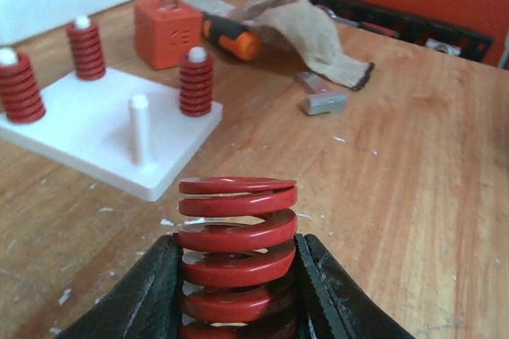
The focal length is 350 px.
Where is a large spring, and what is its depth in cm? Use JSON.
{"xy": [239, 285], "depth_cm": 7.3}
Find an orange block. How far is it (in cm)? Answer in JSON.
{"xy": [168, 27], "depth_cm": 37.1}
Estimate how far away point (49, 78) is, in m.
0.367
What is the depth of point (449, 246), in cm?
24.6
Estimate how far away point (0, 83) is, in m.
0.260
